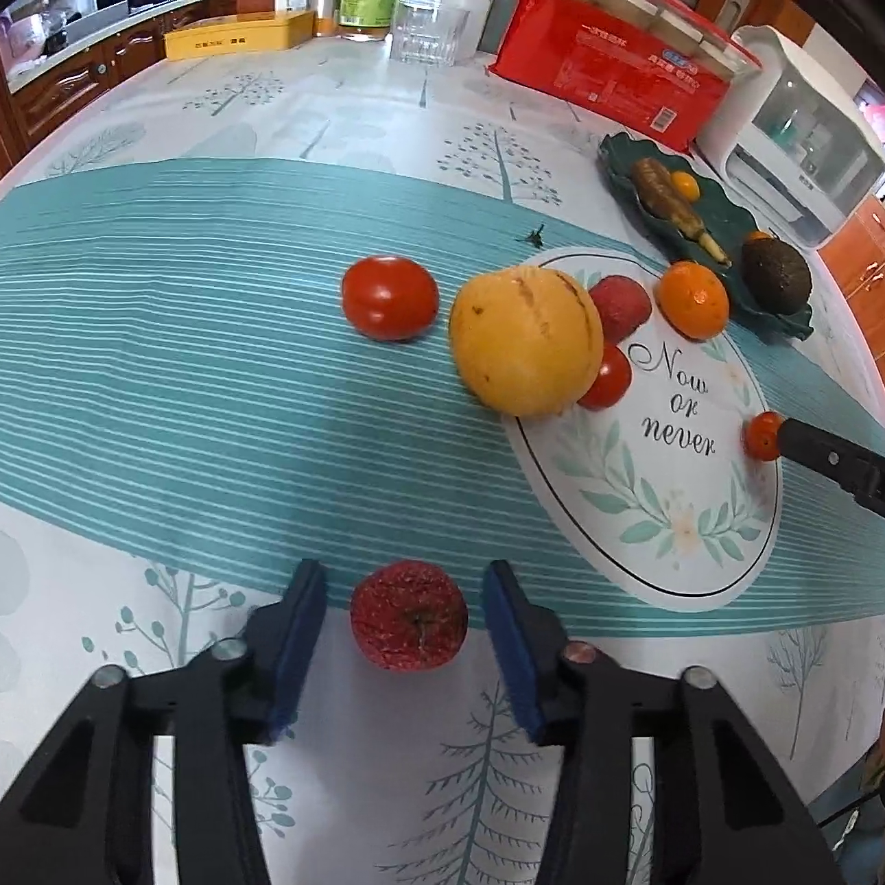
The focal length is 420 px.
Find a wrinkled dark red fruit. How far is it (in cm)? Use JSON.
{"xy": [409, 617], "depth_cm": 10.2}
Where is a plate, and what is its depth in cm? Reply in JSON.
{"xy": [654, 487], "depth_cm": 15.7}
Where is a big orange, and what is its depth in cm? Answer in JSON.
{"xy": [692, 298], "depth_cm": 17.2}
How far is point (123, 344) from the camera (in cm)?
14.3
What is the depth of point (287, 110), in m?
0.228
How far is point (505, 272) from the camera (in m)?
0.120
